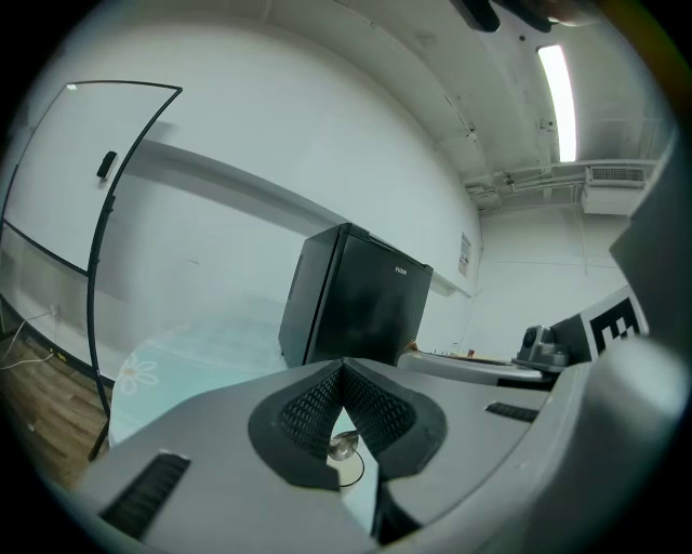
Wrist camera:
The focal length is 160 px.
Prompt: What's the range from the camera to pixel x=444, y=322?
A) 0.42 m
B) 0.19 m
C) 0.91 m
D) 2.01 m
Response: D

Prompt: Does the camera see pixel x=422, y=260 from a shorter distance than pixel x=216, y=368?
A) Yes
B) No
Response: B

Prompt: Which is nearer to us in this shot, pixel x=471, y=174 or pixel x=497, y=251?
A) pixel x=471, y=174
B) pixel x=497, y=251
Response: A

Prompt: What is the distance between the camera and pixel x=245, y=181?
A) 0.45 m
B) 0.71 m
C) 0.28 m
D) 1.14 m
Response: B

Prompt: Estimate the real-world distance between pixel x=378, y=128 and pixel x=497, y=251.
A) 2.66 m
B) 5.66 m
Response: A

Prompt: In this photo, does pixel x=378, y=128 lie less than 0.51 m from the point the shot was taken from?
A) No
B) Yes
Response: A

